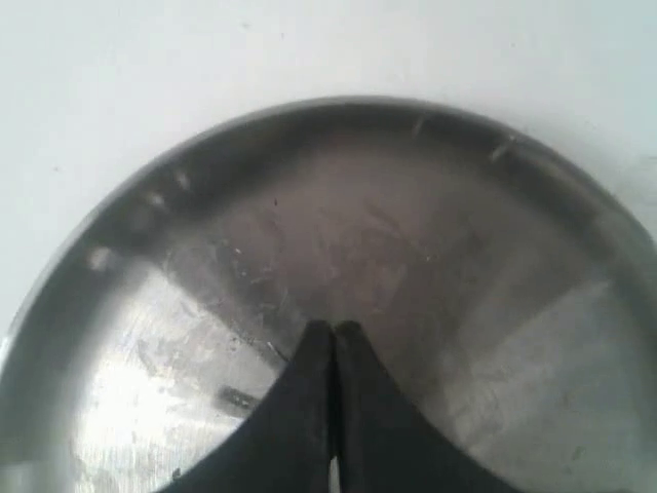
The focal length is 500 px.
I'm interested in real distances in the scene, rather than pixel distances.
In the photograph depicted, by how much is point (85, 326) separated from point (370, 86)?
14.2 cm

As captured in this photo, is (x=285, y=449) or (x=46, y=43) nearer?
(x=285, y=449)

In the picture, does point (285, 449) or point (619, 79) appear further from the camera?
point (619, 79)

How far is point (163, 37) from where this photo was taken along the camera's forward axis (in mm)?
208

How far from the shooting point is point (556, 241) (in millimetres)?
190

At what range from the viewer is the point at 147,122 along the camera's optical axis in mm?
202

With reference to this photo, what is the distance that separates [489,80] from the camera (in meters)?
0.21

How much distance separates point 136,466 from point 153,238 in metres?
0.08

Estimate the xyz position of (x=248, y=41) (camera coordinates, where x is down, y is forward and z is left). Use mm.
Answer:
(-75, 210, 32)

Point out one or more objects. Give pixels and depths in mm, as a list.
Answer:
- plate [462,226]: 189 mm

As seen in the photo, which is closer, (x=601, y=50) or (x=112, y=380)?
(x=112, y=380)

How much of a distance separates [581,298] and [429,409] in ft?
0.23

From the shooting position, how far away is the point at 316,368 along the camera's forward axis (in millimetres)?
92

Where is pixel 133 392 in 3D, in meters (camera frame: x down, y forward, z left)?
(0.059, 0.176, 0.067)

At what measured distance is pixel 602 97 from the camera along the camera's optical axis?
0.21 metres

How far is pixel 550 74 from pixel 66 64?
0.652 ft

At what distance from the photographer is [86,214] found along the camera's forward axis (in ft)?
0.64

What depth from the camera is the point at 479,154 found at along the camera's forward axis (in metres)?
0.19
